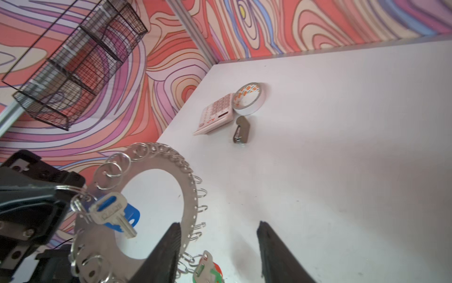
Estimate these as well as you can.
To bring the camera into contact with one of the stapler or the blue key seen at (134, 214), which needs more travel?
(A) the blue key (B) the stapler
B

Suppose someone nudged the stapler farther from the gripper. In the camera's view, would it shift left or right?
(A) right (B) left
A

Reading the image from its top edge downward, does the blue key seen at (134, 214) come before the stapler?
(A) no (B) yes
A

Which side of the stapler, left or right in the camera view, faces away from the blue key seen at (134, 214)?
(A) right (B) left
A

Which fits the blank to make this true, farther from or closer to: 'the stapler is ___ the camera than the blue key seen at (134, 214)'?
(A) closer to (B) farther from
B

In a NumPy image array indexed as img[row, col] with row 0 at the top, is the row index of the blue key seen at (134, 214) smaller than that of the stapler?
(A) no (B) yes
A

